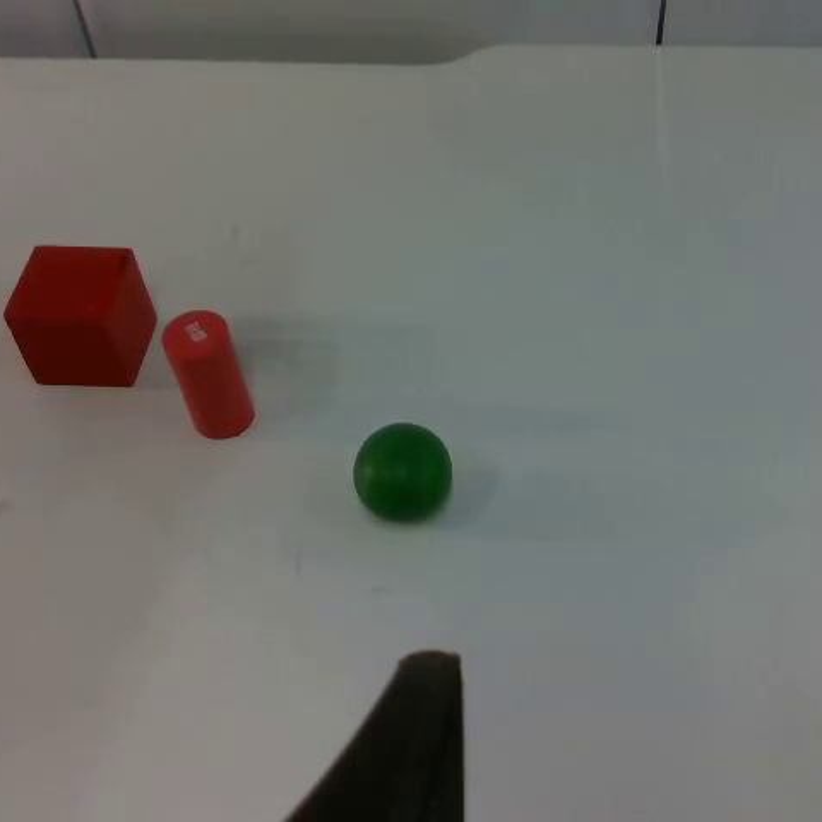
| the ball_width | 42 millimeters |
| the ball near (405, 471) / the cube near (81, 317) distance | 171 millimeters |
| the cube depth value | 482 millimeters |
| the ball z-depth | 444 millimeters |
